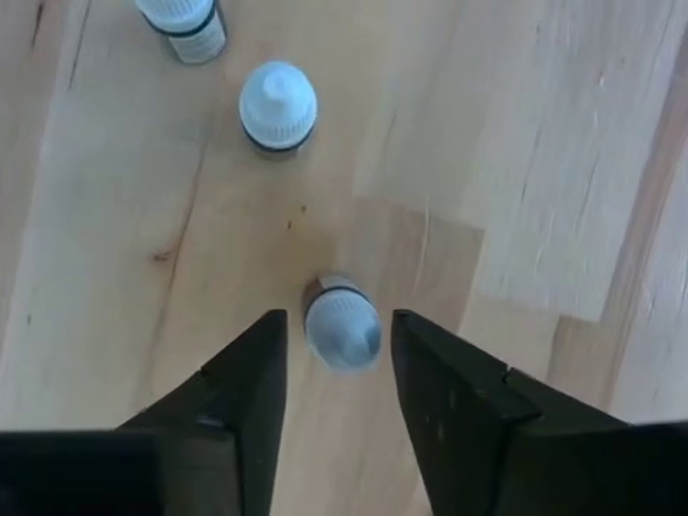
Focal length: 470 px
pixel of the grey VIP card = Not visible.
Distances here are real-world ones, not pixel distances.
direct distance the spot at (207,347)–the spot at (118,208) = 4.8 centimetres.
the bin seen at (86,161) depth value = Not in frame.
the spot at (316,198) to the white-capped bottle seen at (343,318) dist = 4.6 centimetres.
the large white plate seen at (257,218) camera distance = Large white plate not found.
